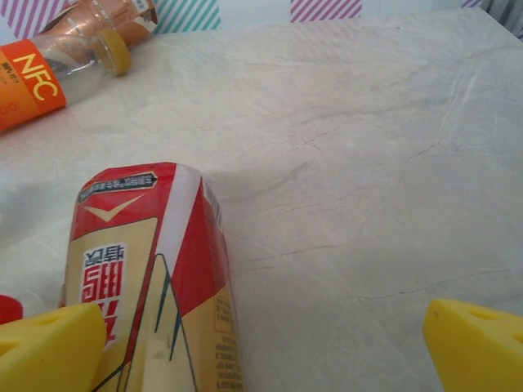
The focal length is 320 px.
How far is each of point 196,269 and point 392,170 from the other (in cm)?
16.4

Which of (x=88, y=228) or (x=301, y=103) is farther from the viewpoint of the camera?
(x=301, y=103)

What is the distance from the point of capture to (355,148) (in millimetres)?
241

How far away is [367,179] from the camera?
0.722ft

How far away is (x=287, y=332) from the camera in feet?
0.524

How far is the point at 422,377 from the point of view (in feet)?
0.470

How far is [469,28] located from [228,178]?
1.084 ft

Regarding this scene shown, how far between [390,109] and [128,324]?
253 millimetres

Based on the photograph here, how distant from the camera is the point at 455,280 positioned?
6.71 inches

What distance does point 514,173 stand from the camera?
21.5 cm

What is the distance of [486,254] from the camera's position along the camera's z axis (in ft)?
0.587

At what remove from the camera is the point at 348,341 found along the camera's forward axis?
6.10 inches

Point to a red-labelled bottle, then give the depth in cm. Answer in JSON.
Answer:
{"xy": [163, 270], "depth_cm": 11.5}

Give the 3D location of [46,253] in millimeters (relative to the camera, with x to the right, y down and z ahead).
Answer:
(-133, 35, 200)

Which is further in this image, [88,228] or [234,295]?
[234,295]

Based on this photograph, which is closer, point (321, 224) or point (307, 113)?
point (321, 224)

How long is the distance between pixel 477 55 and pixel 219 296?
348mm

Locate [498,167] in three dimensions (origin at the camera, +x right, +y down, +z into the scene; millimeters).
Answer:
(166, -20, 219)
